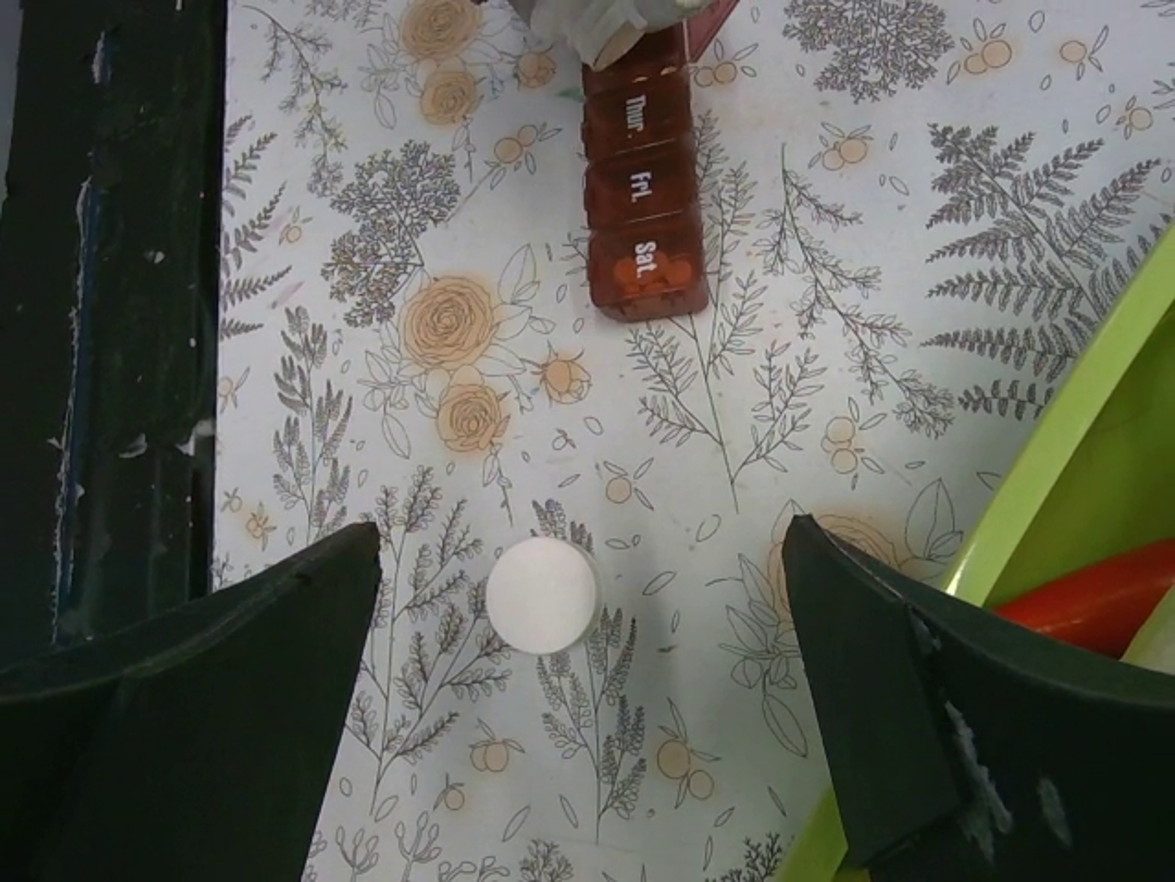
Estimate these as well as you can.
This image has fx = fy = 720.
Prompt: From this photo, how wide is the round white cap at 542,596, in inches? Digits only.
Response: 1.5

